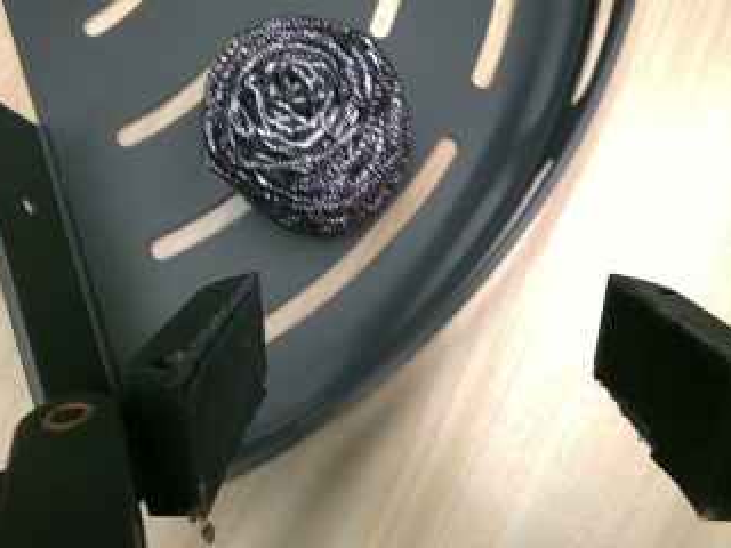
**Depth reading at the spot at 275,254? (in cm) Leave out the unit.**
16.8

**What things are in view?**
A metal scourer, a dark slotted tray-like object, a pale wooden surface and the black gripper fingers.

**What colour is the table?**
Light wood, pale beige.

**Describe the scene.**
A coiled metallic scourer rests on a dark grey, curved piece with long slots cut through it. This sits on a light wood-grain surface. Two worn black gripper fingers reach in at the lower left and right, open with nothing held between them.

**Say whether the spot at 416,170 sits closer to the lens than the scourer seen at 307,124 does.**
no

